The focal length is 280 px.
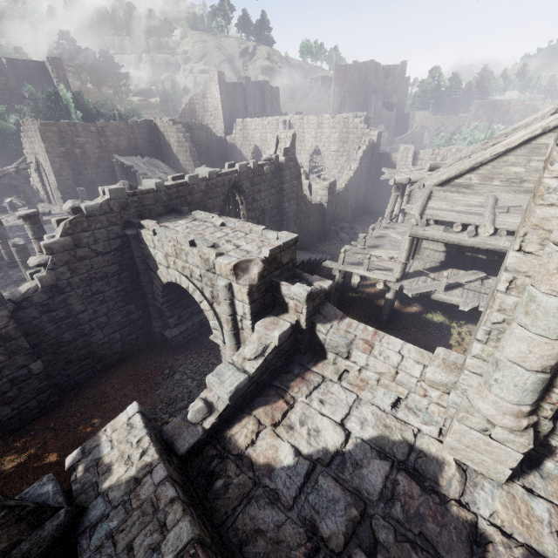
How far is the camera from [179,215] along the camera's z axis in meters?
10.3

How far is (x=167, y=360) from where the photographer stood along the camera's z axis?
34.7ft

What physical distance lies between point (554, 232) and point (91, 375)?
40.9ft

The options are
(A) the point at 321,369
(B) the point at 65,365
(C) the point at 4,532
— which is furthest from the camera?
(B) the point at 65,365

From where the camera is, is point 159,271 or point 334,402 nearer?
point 334,402

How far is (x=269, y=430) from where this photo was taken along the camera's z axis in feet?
19.5

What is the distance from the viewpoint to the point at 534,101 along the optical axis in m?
62.5

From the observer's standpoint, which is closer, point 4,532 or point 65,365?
point 4,532

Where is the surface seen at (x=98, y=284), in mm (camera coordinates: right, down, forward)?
(-5947, 186, 9172)

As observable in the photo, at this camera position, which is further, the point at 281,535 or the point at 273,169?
the point at 273,169

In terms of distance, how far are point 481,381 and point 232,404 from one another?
190 inches

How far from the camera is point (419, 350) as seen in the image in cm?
649

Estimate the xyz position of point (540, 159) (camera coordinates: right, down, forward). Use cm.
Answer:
(891, -409, 952)

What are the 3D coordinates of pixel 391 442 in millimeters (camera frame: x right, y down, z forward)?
(2278, 3298, 5629)

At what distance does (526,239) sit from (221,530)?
6.30 meters

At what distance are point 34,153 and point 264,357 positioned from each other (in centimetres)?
3022

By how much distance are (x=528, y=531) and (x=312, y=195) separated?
779 inches

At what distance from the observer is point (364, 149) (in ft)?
82.5

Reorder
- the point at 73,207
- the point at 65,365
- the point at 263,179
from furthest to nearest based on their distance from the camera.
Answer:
the point at 263,179
the point at 65,365
the point at 73,207

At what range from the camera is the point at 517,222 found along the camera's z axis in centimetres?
901

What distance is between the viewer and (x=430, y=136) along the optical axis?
212ft

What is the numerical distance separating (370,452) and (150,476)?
13.0 ft

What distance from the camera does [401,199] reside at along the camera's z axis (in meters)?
18.5
